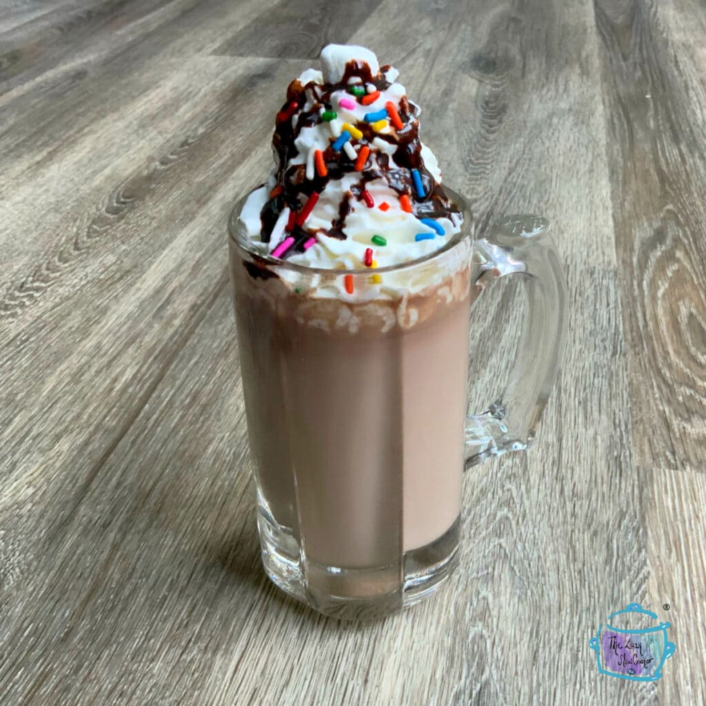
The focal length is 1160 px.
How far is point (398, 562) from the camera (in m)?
0.427
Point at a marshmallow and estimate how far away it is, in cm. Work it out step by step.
Pixel: (343, 58)
Edge pixels: (321, 63), (376, 56)
Span in pixels = √((376 - 321)² + (63 - 56)²) = 55 px
Actual span ≈ 1.8 cm
Depth = focal length · actual span / span in pixels = 1160 · 1.8 / 55 = 38.0 cm
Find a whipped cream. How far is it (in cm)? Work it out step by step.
Pixel: (349, 174)
Edge pixels: (341, 47), (371, 294)
Span in pixels = √((371 - 341)² + (294 - 47)²) = 249 px
Actual span ≈ 8.2 cm
Depth = focal length · actual span / span in pixels = 1160 · 8.2 / 249 = 38.2 cm
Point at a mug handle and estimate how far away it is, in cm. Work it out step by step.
Pixel: (536, 338)
Edge pixels: (510, 450), (533, 217)
Span in pixels = √((533 - 510)² + (450 - 217)²) = 234 px
Actual span ≈ 8.8 cm
Depth = focal length · actual span / span in pixels = 1160 · 8.8 / 234 = 43.6 cm
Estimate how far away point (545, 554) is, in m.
0.453
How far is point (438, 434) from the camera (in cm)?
41.2
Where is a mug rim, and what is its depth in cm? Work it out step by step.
Pixel: (338, 272)
Edge pixels: (238, 247), (471, 238)
Span in pixels = √((471 - 238)² + (247 - 238)²) = 233 px
Actual span ≈ 7.7 cm
Depth = focal length · actual span / span in pixels = 1160 · 7.7 / 233 = 38.3 cm
